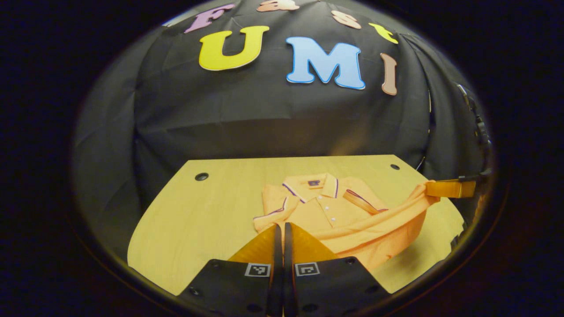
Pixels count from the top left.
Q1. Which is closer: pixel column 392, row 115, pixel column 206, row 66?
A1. Pixel column 206, row 66

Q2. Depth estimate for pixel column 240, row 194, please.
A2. 15.9 inches

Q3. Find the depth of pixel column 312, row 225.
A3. 11.8 inches

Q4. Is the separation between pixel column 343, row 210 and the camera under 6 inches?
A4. No

